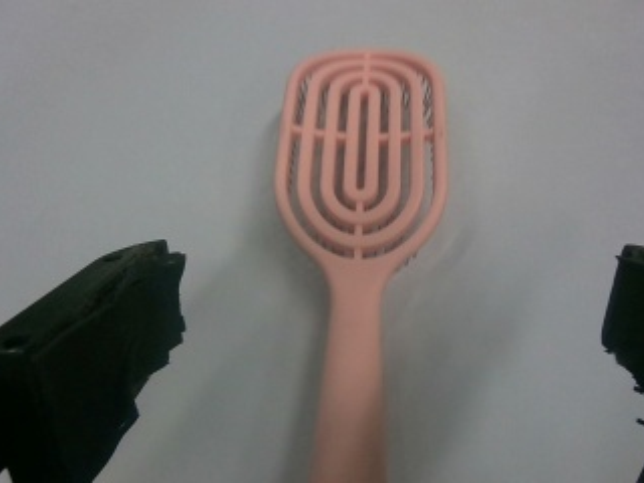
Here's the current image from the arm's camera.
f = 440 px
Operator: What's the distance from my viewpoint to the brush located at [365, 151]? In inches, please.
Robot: ~7.6 inches
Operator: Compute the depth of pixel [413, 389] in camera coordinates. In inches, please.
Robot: ~7.2 inches
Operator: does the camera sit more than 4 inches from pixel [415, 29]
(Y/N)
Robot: Y
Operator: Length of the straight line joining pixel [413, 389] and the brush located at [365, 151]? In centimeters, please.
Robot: ~10.5 centimeters
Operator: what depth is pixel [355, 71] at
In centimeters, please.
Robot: ~21.1 centimeters
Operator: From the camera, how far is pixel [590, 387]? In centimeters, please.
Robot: ~17.6 centimeters
